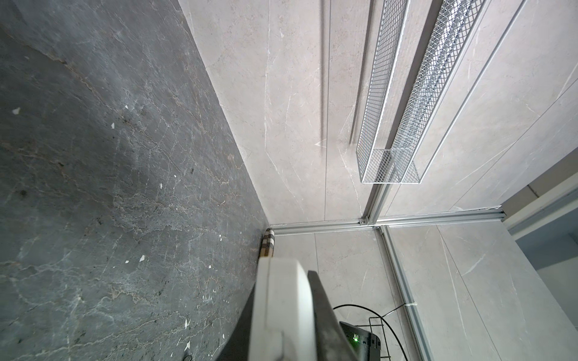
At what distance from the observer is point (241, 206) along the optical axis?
1.568ft

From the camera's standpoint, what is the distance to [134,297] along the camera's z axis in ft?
0.59

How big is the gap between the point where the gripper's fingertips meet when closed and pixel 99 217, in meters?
0.16

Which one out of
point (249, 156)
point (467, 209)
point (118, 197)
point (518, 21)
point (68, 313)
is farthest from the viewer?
point (467, 209)

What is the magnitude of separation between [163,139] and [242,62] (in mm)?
222

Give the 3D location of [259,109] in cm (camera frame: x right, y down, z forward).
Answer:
(-6.6, -13.0, 45.6)

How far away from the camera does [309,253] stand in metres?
0.84

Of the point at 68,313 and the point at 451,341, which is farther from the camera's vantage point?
the point at 451,341

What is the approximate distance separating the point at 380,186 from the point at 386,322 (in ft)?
1.41

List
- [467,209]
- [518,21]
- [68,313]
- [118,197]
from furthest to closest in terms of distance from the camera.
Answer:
1. [467,209]
2. [518,21]
3. [118,197]
4. [68,313]

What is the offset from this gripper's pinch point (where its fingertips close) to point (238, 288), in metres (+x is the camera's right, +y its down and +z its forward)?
(-0.104, 0.180, 0.332)

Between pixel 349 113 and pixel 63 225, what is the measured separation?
0.47m

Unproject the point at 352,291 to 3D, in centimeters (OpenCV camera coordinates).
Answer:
(23.6, 41.4, 74.5)

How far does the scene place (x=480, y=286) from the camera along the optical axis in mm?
702

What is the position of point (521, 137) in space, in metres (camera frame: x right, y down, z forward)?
(0.616, -0.083, 0.533)

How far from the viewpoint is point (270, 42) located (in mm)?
358

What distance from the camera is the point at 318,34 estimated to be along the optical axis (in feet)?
1.15

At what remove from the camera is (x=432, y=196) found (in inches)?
29.35

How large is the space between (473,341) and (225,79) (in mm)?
984

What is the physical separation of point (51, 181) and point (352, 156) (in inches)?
22.16

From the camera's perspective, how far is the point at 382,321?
67.7 centimetres

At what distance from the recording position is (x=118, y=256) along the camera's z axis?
0.550ft

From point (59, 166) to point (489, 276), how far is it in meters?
1.10

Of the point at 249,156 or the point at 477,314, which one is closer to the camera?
the point at 249,156

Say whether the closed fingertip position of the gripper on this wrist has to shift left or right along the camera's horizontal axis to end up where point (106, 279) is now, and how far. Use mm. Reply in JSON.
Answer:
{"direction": "left", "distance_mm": 140}

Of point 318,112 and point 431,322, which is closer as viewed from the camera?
point 318,112

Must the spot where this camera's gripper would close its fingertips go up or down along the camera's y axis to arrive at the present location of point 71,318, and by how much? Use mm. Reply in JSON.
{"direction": "down", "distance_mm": 39}
